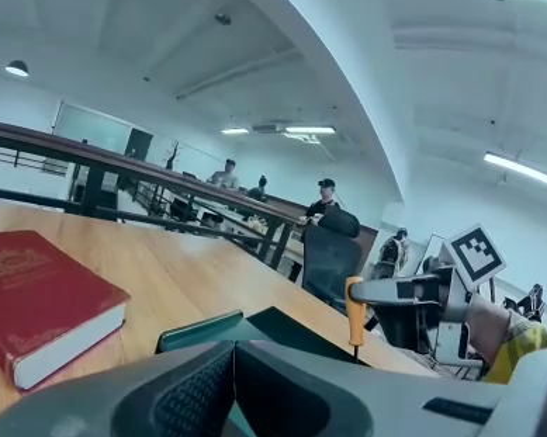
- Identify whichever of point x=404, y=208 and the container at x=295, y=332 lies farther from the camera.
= point x=404, y=208
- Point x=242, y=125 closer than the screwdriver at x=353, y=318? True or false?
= False.
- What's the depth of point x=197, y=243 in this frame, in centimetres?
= 78.5
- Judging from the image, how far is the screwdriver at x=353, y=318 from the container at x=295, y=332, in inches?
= 5.5
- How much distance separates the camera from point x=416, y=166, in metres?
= 4.200
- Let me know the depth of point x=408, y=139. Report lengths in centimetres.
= 331.1
